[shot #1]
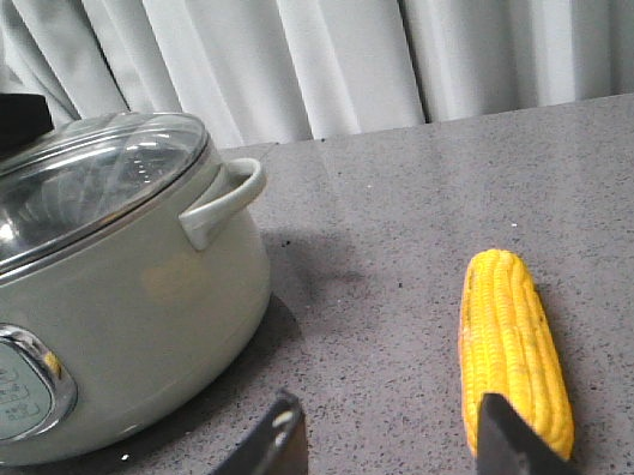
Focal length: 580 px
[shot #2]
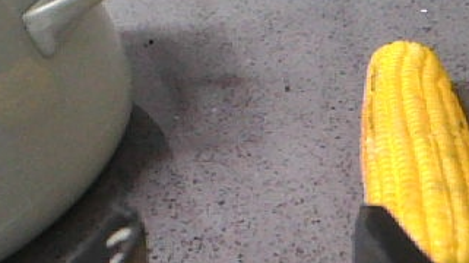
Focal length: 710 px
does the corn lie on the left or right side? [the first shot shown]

right

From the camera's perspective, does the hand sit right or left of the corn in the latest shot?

left

